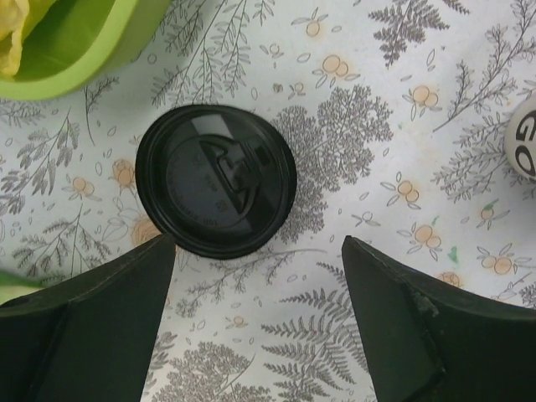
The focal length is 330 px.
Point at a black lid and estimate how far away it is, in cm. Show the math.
Location: (216, 180)
Endpoints: (136, 181), (297, 181)
Size in the image = 297 − 136 = 161 px
True size ≈ 9.7 cm
Depth = focal length × true size ÷ size in the image = 330 × 9.7 ÷ 161 = 19.9 cm
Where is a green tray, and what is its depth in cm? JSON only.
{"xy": [92, 50], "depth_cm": 14.4}
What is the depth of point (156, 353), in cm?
28.6
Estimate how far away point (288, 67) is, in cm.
21.2
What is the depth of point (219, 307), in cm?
26.6
